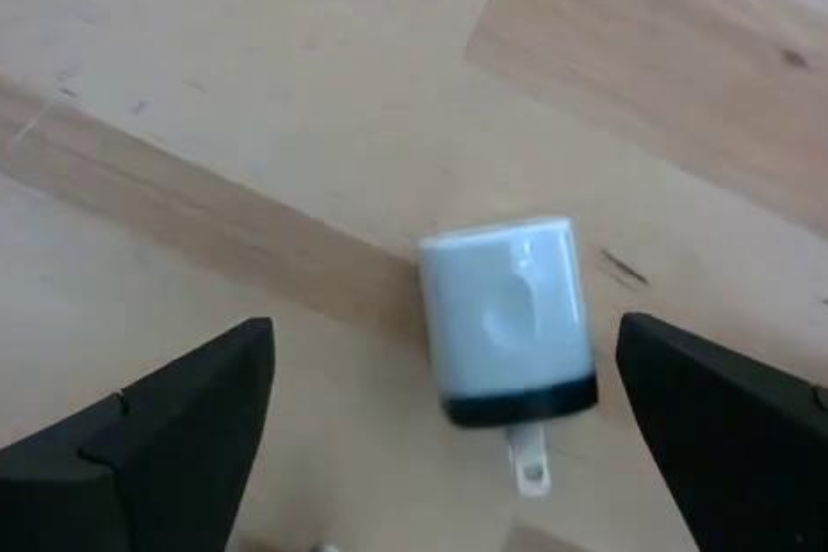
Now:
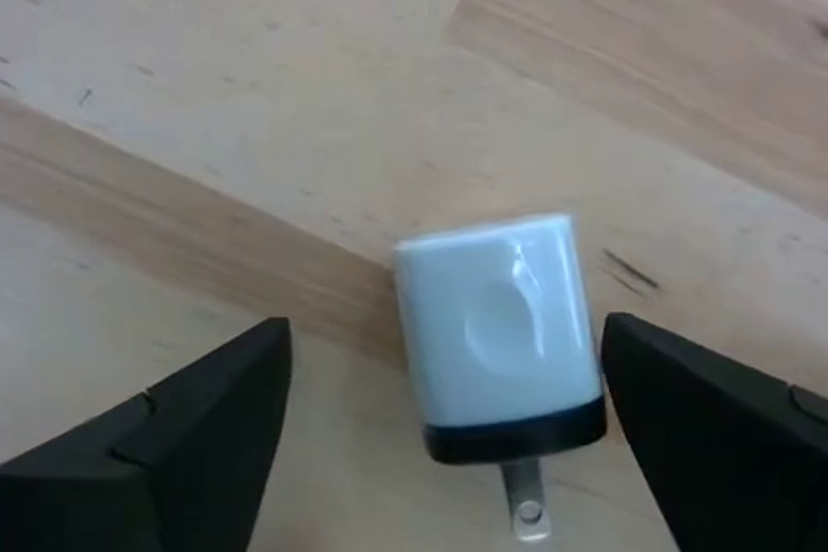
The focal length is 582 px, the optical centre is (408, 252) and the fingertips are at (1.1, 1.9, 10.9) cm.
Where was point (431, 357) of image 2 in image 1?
[449, 338]
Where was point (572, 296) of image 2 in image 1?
[572, 288]
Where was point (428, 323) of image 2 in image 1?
[449, 308]
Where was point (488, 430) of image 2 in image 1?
[495, 398]
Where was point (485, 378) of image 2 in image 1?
[493, 356]
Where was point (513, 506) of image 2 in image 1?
[517, 464]
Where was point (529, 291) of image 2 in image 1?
[533, 282]
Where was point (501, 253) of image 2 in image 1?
[512, 251]
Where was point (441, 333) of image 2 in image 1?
[459, 318]
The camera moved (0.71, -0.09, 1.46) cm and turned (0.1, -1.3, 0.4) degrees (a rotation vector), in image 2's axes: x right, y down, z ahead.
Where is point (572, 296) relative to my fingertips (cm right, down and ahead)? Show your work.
Same point in image 1: (572, 288)
Lens distortion: small
With the camera's turn undone = (572, 288) rotated by (-0.1, 1.3, -0.4) degrees = (587, 288)
Parallax in x = 587 − 572 = 15 px
Pixels from centre = 587 − 408 = 179 px
Depth = (focal length × move right − pixels from centre × move ahead) / parallax = (582 × 0.71 − 179 × 1.46) / 15 = (413.22 − 261.34) / 15 = 151.88 / 15 = 10.1 cm
Right of the camera = (x − centre x) × depth / focal length = (572 − 408) × 10.1 / 582 = 2.8 cm
Down from the camera = (y − centre y) × depth / focal length = (296 − 252) × 10.1 / 582 = 0.8 cm
Offset = (right, down, depth) − fingertips = (2.8, 0.8, 10.1) − (1.1, 1.9, 10.9) = (1.7, -1.1, -0.8) cm
Between the fingers? maybe
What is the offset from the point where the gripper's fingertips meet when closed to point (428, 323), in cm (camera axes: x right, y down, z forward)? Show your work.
Same point in image 1: (449, 308)
Lens distortion: small
With the camera's turn undone = (449, 308) rotated by (-0.1, 1.3, -0.4) degrees = (463, 309)
Parallax in x = 463 − 428 = 35 px
Pixels from centre = 463 − 408 = 55 px
Depth = (focal length × move right − pixels from centre × move ahead) / parallax = (582 × 0.71 − 55 × 1.46) / 35 = (413.22 − 80.3) / 35 = 332.92 / 35 = 9.5 cm
Right of the camera = (x − centre x) × depth / focal length = (428 − 408) × 9.5 / 582 = 0.3 cm
Down from the camera = (y − centre y) × depth / focal length = (323 − 252) × 9.5 / 582 = 1.2 cm
Offset = (right, down, depth) − fingertips = (0.3, 1.2, 9.5) − (1.1, 1.9, 10.9) = (-0.8, -0.7, -1.4) cm
Between the fingers? maybe
